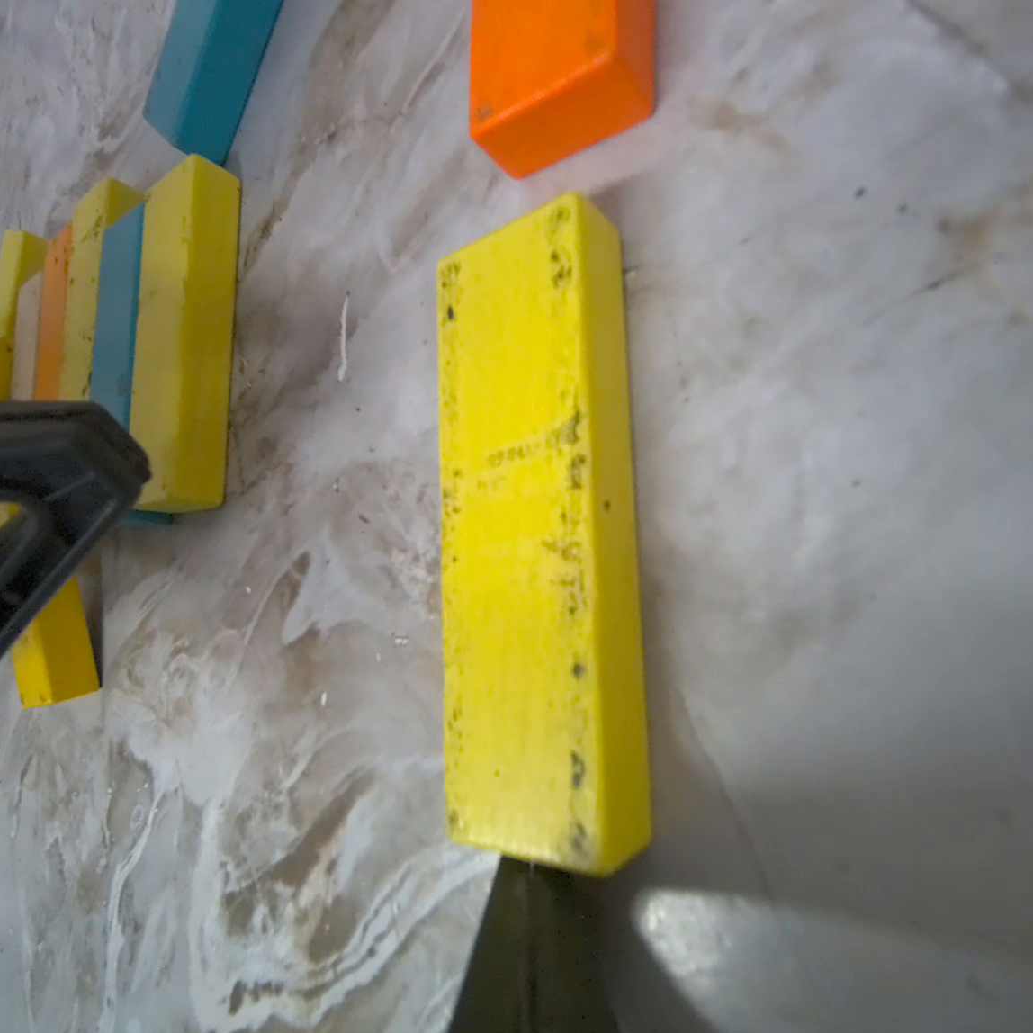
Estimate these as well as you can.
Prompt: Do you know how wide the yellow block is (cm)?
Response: About 3.1 cm

